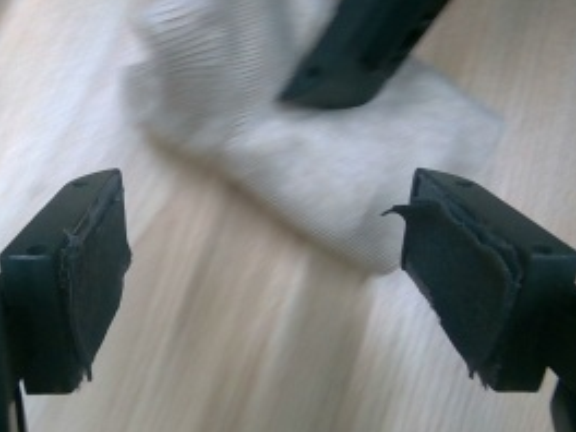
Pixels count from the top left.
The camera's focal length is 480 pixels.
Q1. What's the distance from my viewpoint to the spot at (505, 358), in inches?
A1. 2.8in.

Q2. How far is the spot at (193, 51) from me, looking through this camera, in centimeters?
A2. 10.3cm.

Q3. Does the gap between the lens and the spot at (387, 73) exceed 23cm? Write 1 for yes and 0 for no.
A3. 0

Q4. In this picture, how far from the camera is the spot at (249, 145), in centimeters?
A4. 11.8cm.

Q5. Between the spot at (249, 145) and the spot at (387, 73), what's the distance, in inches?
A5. 1.5in.

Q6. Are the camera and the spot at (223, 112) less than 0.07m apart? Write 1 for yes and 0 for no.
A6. 0

